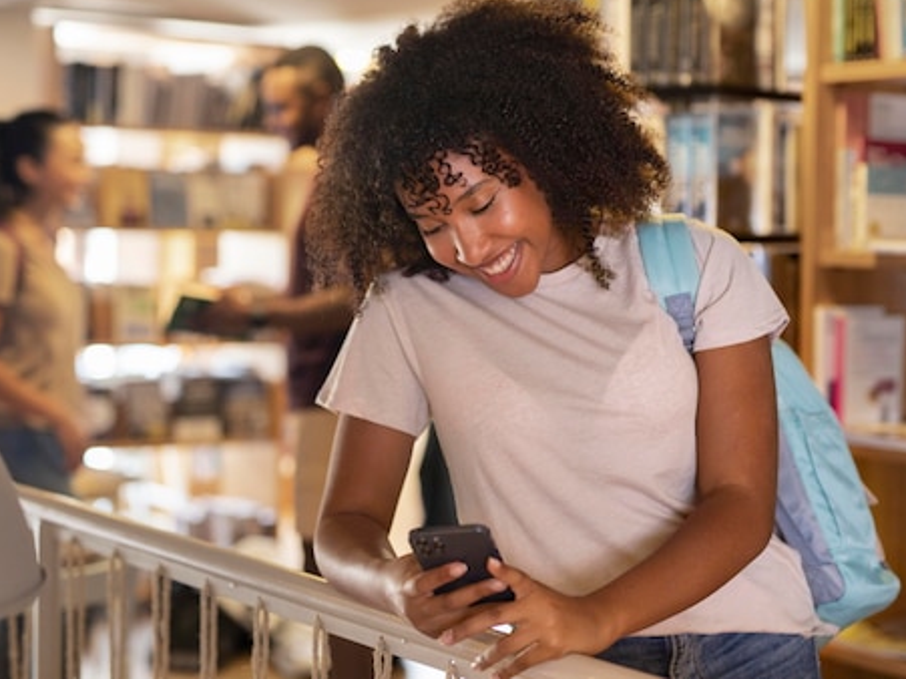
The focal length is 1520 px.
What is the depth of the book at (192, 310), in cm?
291.8
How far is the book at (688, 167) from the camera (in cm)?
335.9
